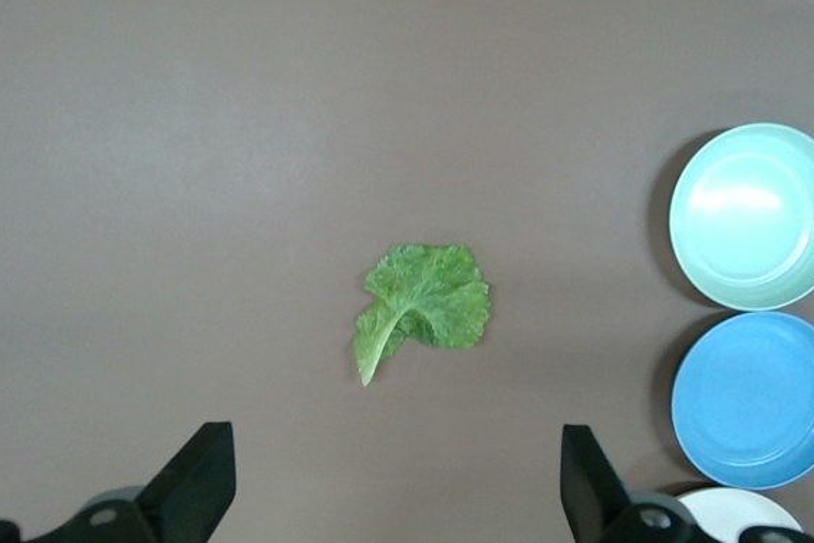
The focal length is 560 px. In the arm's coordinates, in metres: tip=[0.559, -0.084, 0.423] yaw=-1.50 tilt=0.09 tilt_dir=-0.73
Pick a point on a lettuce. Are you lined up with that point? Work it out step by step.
Lettuce: pixel (421, 305)
Spot straight below the gripper: (398, 295)
Error right in the image ≈ 0.023 m
Error up in the image ≈ -0.010 m
Image right, in the arm's axes = (cos(yaw), sin(yaw)) = (cos(-1.50), sin(-1.50)) = (0.071, -0.997)
Image up, in the arm's axes = (-sin(yaw), cos(yaw)) = (0.997, 0.071)
Move = error right × image right + error up × image up = 0.023 × (0.071, -0.997) + (-0.010) × (0.997, 0.071) = (-0.008, -0.024) m
Goal = tip + move = (0.559, -0.084) + (-0.008, -0.024) = (0.551, -0.108) m
Length of the move = √((-0.008)² + (-0.024)²) = 0.025 m
Lined up (within 0.02 m)? 0.025 ≥ 0.02, so no
